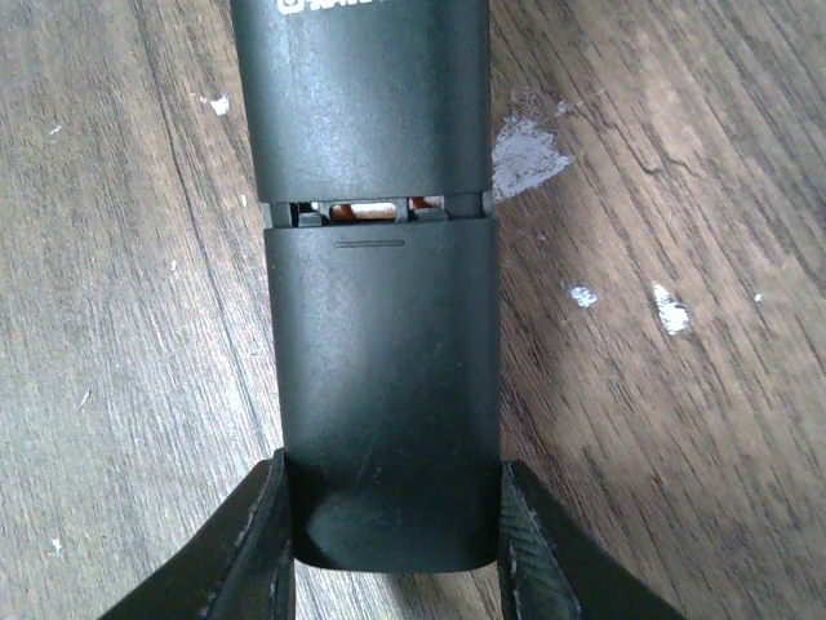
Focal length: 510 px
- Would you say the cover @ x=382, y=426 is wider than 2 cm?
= yes
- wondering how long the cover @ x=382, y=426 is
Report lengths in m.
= 0.060
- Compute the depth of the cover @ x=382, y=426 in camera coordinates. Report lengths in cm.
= 8.4
